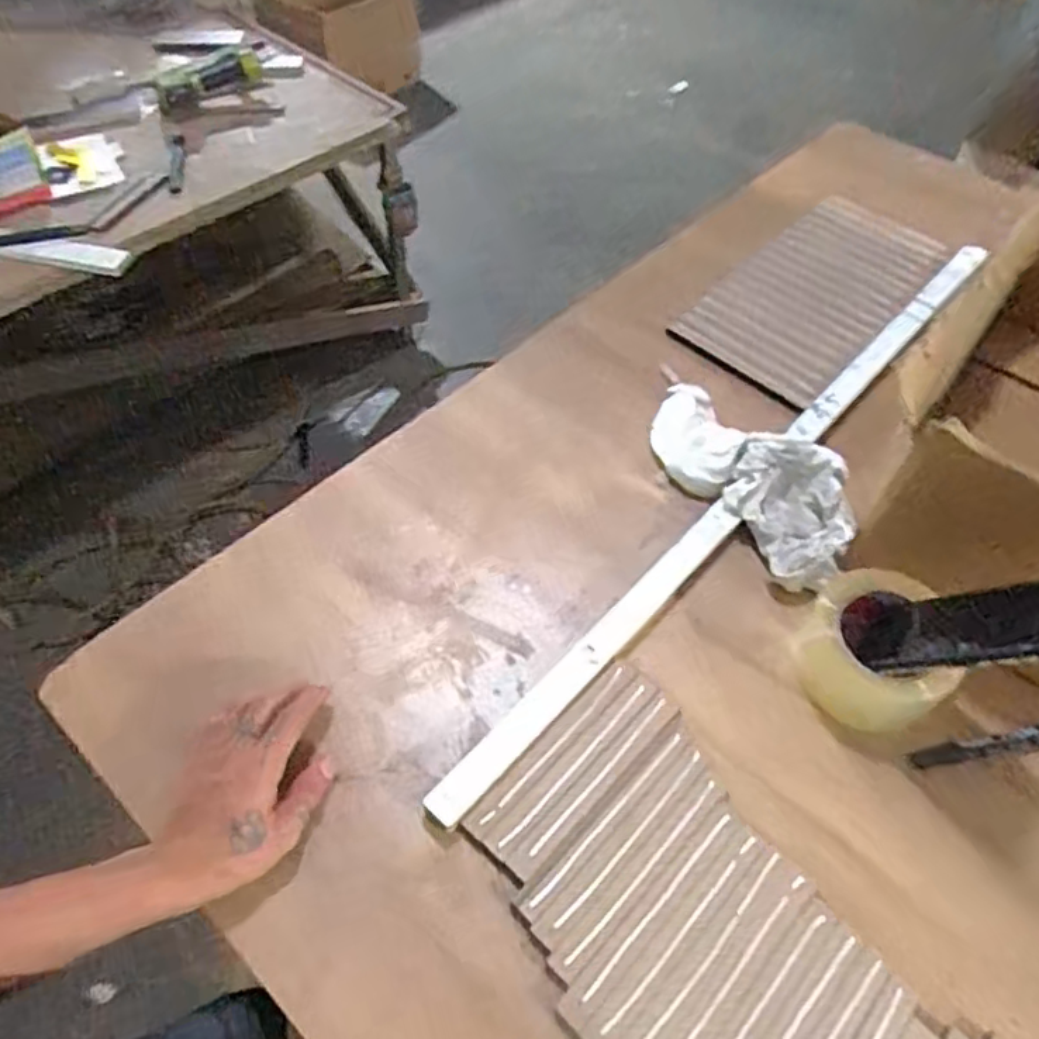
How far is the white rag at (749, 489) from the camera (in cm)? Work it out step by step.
Edges: (669, 384), (843, 555)
Actual size ≈ 21.7 cm
Size in pixels = √((843 - 669)² + (555 - 384)²) = 244 px
Focal length ≈ 810 px
Distance = focal length · actual size / size in pixels = 810 · 21.7 / 244 = 72.0 cm
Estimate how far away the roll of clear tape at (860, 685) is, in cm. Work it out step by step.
Edges: (795, 671), (966, 671)
Actual size ≈ 13.2 cm
Size in pixels = 966 - 795 = 171 px
Distance = focal length · actual size / size in pixels = 810 · 13.2 / 171 = 62.5 cm
